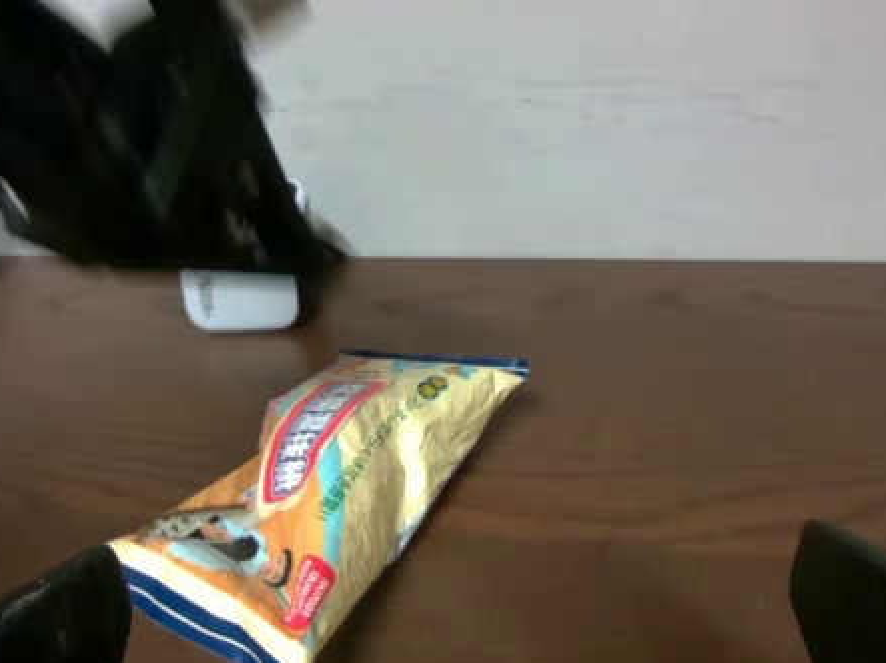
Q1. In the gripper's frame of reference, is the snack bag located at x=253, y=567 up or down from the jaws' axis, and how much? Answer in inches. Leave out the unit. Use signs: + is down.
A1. 3.7

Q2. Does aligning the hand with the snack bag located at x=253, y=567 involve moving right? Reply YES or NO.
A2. NO

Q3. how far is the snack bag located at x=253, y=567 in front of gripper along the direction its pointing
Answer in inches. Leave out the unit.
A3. 4.2

